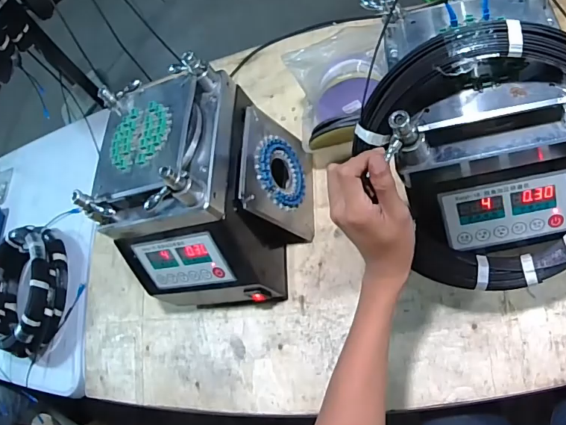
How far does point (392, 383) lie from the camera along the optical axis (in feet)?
1.99

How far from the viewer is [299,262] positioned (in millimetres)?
739

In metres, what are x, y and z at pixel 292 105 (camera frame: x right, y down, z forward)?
(0.015, -0.202, 0.868)

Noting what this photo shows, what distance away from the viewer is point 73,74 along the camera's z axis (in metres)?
1.13

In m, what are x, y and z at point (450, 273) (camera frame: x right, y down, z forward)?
(0.189, 0.073, 0.500)

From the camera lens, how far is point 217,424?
1534 mm

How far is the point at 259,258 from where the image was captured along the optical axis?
30.13 inches

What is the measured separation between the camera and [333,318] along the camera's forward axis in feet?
2.26

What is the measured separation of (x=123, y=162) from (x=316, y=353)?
15.29 inches

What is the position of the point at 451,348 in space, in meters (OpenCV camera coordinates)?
(0.221, 0.193, 0.585)

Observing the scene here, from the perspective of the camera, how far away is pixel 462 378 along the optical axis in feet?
1.85

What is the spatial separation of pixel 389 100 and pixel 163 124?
1.049ft

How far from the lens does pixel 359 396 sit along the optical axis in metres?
0.44

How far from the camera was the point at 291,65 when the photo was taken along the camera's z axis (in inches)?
27.70
